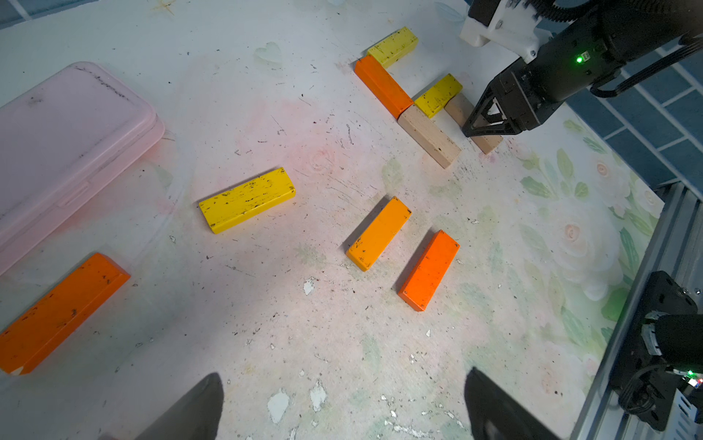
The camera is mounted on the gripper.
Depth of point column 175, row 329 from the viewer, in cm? approximately 21 cm
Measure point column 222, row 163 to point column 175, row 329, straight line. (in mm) approximately 155 mm
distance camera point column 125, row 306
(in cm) approximately 21 cm
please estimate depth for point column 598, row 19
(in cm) approximately 22 cm
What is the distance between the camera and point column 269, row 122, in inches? approximately 11 in
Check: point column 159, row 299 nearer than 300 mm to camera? yes
